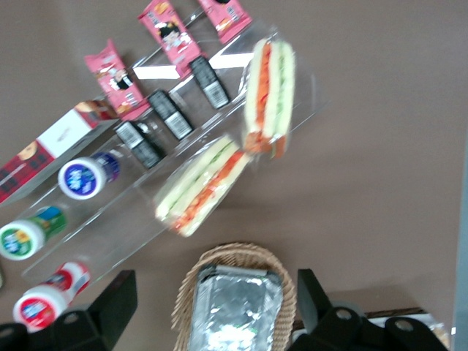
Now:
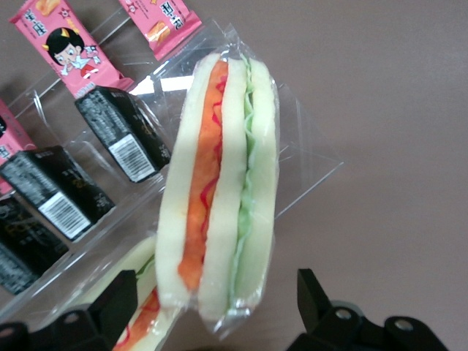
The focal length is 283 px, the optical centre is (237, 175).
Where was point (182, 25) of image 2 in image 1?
[238, 20]
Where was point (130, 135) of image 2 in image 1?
[216, 82]
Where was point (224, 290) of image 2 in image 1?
[272, 129]
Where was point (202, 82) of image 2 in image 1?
[258, 54]
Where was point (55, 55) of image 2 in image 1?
[163, 38]
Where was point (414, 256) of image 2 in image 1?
[387, 184]
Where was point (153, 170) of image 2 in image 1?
[226, 102]
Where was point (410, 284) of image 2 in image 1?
[383, 204]
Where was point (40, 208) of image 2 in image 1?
[165, 121]
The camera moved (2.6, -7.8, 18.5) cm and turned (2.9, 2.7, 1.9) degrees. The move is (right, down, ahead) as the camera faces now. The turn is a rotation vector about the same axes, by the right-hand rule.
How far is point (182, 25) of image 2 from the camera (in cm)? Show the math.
In image 1: (238, 20)
Lens distortion: small
Corrected for the turn = (238, 20) rotated by (-2.9, -2.7, -1.9) degrees = (220, 38)
Parallax in x = 220 - 182 = 38 px
Pixels from centre = 220 - 237 = -17 px
Depth = (focal length * move right - pixels from centre * move ahead) / parallax = (283 * 2.6 - (-17) * 18.5) / 38 = (735.8 - (-314.5)) / 38 = 1050.3 / 38 = 27.6 cm
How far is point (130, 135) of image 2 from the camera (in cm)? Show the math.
In image 1: (216, 82)
Lens distortion: small
Corrected for the turn = (216, 82) rotated by (-2.9, -2.7, -1.9) degrees = (200, 98)
Parallax in x = 200 - 130 = 70 px
Pixels from centre = 200 - 237 = -37 px
Depth = (focal length * move right - pixels from centre * move ahead) / parallax = (283 * 2.6 - (-37) * 18.5) / 70 = (735.8 - (-684.5)) / 70 = 1420.3 / 70 = 20.3 cm
